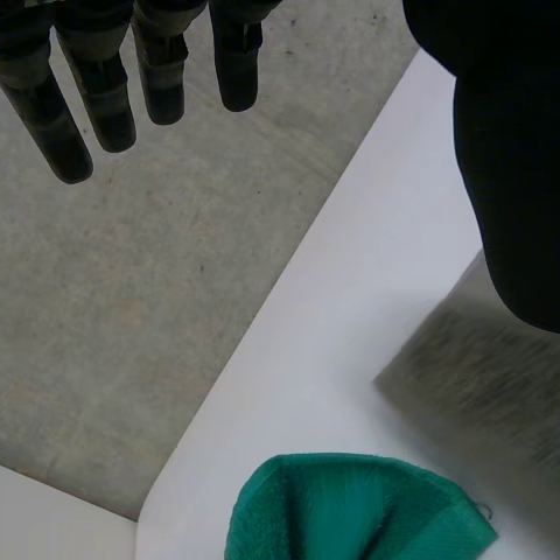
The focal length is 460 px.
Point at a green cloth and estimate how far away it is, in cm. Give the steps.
Location: (357, 513)
Endpoints: (233, 506), (478, 506)
Span in pixels = 478 - 233 = 245 px
Physical span ≈ 11.0 cm
Depth = focal length × physical span / span in pixels = 460 × 11.0 / 245 = 20.7 cm
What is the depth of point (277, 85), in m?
0.615
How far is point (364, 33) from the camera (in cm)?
62.9
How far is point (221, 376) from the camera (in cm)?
64.2
